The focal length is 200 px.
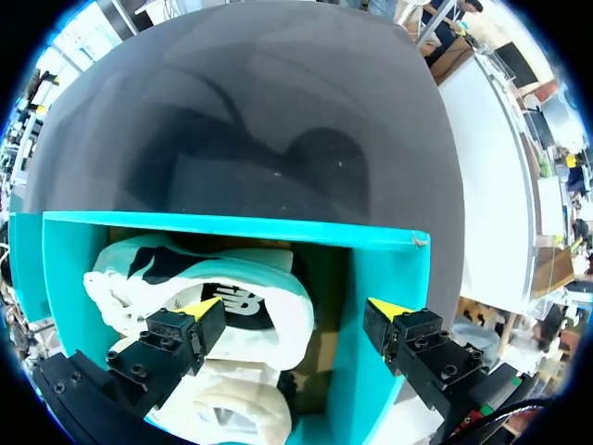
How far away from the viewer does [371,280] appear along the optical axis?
15.8cm

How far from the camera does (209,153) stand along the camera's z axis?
22.7 cm

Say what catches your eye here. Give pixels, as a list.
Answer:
- shoe [278, 329]

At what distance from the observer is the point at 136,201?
0.216 meters

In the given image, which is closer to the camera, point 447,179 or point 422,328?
point 422,328

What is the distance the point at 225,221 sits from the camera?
88 mm

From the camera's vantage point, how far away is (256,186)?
22.9 centimetres

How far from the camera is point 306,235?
0.090m

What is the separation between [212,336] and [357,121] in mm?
292

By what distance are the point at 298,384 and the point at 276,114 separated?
0.378 m

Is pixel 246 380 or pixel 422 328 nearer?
pixel 422 328

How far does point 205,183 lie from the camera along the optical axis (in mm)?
225

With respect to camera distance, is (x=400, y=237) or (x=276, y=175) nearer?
(x=400, y=237)

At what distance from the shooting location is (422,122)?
0.833ft

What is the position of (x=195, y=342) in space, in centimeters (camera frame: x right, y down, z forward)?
(-4.4, 5.1, 6.8)

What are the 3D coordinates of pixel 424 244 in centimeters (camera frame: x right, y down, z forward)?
(7.1, 1.0, 9.1)

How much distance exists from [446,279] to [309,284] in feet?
0.768
